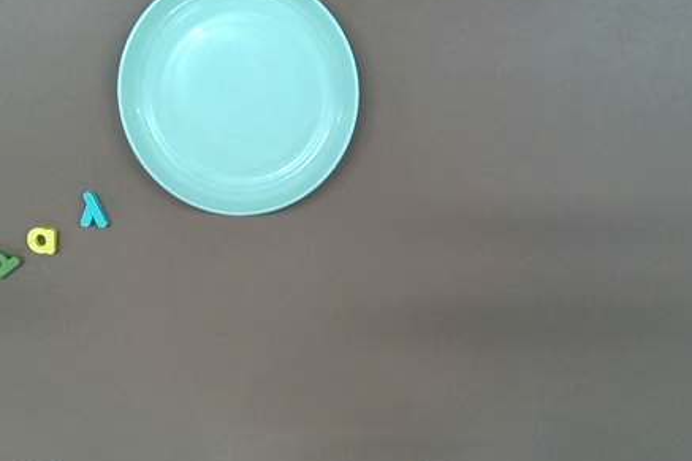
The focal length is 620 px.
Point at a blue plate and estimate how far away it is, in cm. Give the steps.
Location: (238, 81)
Endpoints: (151, 5), (325, 178)
Size in pixels = √((325 − 151)² + (178 − 5)²) = 245 px
True size ≈ 19.7 cm
Distance = focal length × true size / size in pixels = 620 × 19.7 / 245 = 49.9 cm
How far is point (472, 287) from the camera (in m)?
0.576
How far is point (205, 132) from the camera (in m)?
0.532
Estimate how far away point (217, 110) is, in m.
0.526
